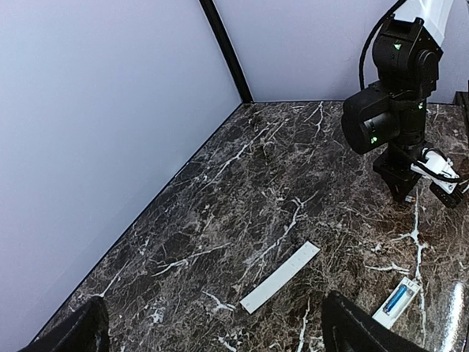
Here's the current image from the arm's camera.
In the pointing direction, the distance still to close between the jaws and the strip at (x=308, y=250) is 10.0in.
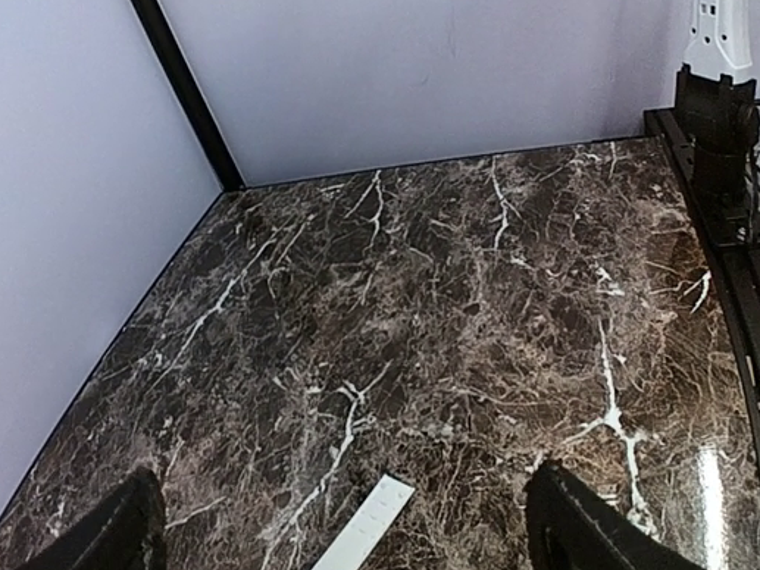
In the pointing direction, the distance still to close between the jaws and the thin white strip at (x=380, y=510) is 6.3in.
